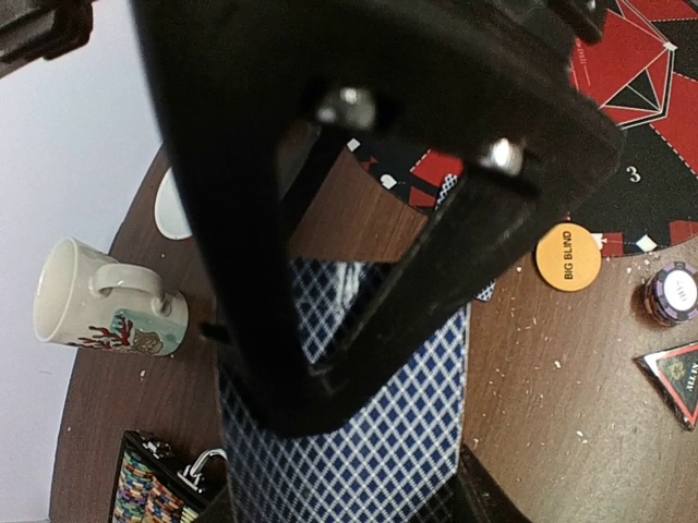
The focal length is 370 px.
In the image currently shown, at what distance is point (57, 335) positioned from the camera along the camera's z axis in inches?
8.45

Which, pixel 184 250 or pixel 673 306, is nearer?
pixel 673 306

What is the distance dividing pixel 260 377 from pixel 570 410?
229 millimetres

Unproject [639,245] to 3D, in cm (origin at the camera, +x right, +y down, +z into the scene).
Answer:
(20.3, -1.9, 21.2)

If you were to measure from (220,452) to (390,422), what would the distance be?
0.27 m

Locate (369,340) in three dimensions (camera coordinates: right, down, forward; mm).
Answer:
(2, 11, 61)

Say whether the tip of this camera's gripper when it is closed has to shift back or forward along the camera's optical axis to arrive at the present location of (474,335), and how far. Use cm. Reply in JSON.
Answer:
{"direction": "forward", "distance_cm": 15.0}

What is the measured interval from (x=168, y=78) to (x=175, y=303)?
1.129ft

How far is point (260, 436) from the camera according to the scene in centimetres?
6.8

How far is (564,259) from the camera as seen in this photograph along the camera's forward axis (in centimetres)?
23.0

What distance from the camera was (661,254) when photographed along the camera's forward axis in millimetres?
206

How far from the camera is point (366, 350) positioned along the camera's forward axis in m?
0.06

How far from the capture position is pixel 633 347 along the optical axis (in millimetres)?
199

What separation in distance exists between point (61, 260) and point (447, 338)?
0.34m

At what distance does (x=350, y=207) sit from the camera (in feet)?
1.02

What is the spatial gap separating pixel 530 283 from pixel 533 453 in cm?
11.8

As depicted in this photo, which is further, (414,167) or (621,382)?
(414,167)

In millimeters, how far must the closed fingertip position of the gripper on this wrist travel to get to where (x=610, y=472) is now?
203

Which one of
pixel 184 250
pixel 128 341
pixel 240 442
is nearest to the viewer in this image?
pixel 240 442

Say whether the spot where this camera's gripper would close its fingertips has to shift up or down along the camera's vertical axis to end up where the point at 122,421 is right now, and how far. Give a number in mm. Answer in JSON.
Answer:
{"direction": "down", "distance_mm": 121}

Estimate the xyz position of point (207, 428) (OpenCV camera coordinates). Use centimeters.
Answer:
(-14.0, 14.4, 29.7)

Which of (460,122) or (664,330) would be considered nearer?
(460,122)

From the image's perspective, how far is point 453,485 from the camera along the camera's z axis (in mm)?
72

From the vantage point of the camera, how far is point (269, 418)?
0.204 feet

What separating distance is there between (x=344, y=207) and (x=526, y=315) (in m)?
0.17

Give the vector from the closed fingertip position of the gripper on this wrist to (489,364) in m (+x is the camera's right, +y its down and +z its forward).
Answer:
(0.087, 0.010, 0.140)

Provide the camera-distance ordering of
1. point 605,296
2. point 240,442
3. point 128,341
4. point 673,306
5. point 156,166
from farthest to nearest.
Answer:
1. point 156,166
2. point 128,341
3. point 605,296
4. point 673,306
5. point 240,442
